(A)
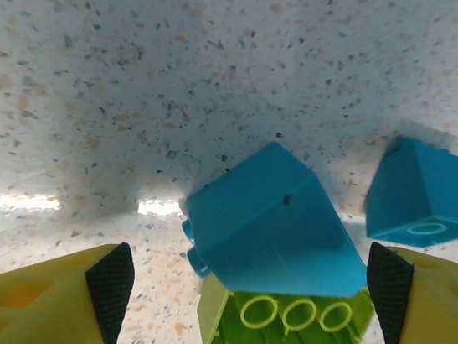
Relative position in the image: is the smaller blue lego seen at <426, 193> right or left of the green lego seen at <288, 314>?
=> right
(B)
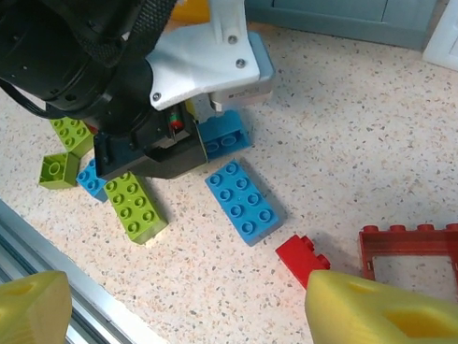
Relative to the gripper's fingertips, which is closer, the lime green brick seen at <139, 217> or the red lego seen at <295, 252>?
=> the red lego
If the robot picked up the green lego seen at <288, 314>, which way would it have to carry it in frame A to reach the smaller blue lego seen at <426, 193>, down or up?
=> up
